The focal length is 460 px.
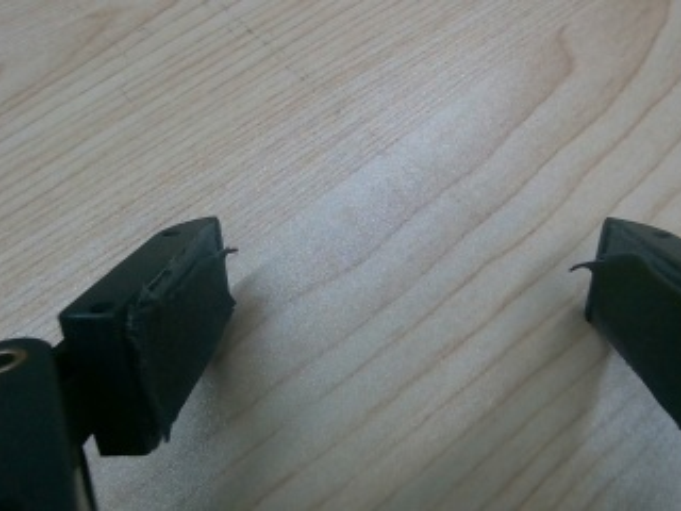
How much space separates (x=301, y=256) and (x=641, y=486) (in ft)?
0.284

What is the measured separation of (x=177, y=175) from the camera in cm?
12.5

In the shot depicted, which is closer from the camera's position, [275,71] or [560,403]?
[560,403]

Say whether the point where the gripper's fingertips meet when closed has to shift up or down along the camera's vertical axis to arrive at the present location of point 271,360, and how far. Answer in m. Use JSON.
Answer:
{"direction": "down", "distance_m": 0.021}

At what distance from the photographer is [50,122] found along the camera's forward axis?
0.135 metres

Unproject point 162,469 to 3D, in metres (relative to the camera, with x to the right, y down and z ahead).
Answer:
(-0.036, 0.043, 0.096)

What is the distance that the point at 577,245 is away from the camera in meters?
0.108

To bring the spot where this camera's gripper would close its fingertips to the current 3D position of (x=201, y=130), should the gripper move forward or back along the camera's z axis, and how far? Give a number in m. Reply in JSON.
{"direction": "forward", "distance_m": 0.020}

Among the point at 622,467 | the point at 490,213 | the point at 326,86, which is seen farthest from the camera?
the point at 326,86

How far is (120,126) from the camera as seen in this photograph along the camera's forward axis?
0.133 meters

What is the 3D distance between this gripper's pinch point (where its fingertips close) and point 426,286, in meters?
0.006

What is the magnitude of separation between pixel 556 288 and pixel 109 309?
0.296 ft

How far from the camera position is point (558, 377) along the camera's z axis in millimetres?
96

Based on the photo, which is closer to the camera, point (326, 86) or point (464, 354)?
point (464, 354)

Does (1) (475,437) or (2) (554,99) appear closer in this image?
(1) (475,437)

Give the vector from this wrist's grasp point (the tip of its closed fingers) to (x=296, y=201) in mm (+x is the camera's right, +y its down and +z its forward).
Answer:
(-30, -16, 8)

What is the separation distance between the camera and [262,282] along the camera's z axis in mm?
111

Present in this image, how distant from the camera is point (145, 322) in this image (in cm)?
6.8

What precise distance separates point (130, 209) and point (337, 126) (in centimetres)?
5.8

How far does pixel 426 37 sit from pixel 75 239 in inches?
4.43

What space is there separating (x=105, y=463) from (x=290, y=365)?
4.1cm

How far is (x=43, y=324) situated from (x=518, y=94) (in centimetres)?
13.4

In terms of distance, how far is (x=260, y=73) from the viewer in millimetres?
137

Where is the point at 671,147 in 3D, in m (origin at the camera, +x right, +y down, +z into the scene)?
(0.089, -0.029, 0.117)

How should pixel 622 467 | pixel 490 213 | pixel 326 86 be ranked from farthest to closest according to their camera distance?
pixel 326 86
pixel 490 213
pixel 622 467

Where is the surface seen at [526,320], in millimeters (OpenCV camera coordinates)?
(42, 15, 102)

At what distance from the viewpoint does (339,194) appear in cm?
11.8
